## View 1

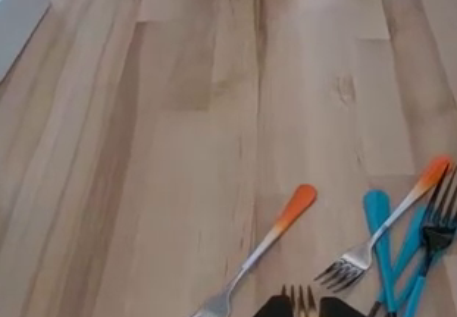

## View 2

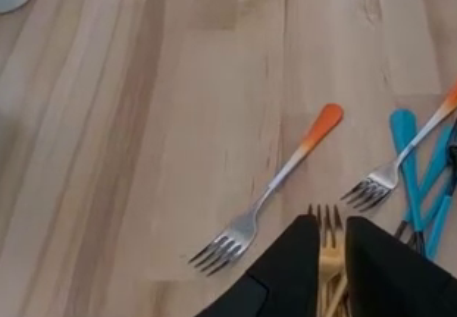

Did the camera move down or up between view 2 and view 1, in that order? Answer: Up
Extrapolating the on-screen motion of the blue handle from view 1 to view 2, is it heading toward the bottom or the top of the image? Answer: The top
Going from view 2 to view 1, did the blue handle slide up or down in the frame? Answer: Down
